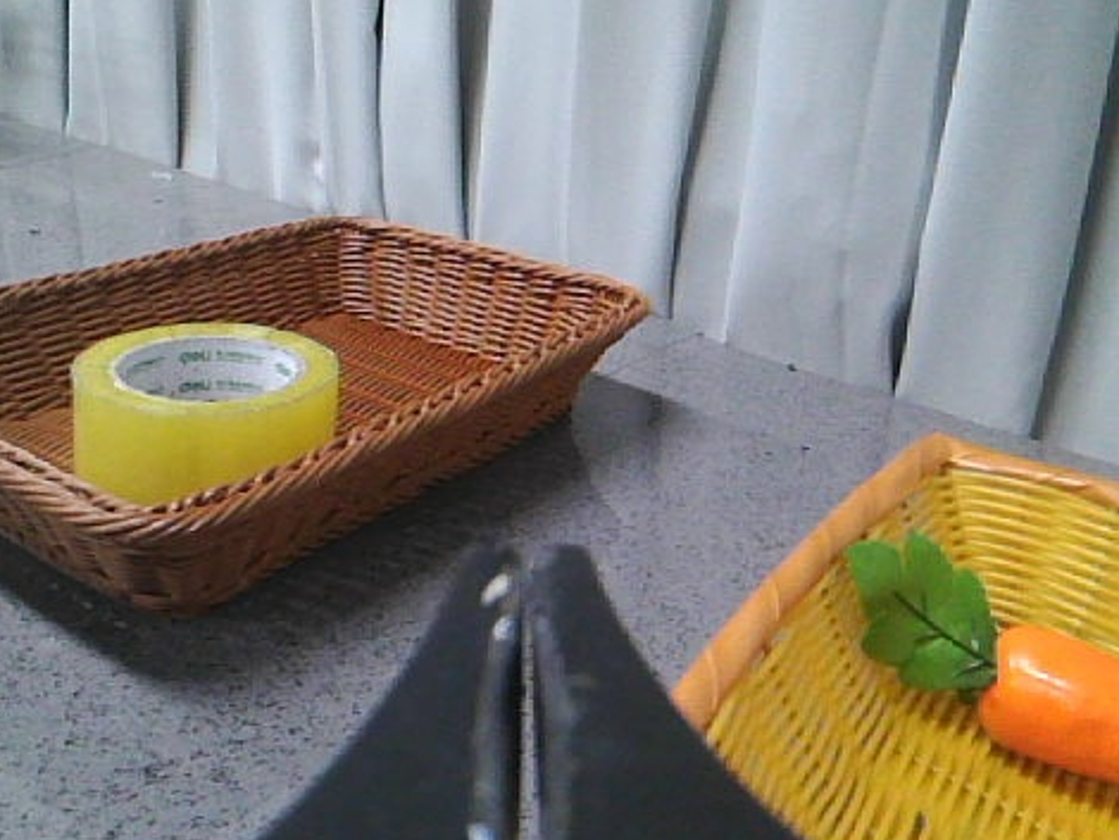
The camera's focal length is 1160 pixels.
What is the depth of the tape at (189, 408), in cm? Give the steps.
Real span: about 10.3 cm
Edges: (75, 416), (337, 408)
Span in pixels = sqrt((337 - 75)^2 + (416 - 408)^2) = 262 px
Depth = focal length * real span / span in pixels = 1160 * 10.3 / 262 = 45.6 cm
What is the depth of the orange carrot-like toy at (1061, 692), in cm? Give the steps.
Real span: about 4.1 cm
Edges: (1027, 753), (1090, 644)
Span in pixels = sqrt((1090 - 1027)^2 + (753 - 644)^2) = 126 px
Depth = focal length * real span / span in pixels = 1160 * 4.1 / 126 = 37.7 cm
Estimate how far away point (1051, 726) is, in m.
0.367
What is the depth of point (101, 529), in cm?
37.4
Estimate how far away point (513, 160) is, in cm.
83.9
